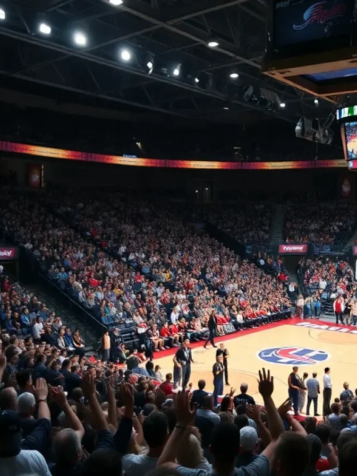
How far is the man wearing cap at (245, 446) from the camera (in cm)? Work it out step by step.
Edge pixels: (249, 426), (245, 466)
True span ≈ 31.0 cm
Span in the image = √((249 - 245)² + (466 - 426)²) = 40 px
Focal length ≈ 550 px
Distance = focal length · true span / span in the image = 550 · 31.0 / 40 = 426.2 cm
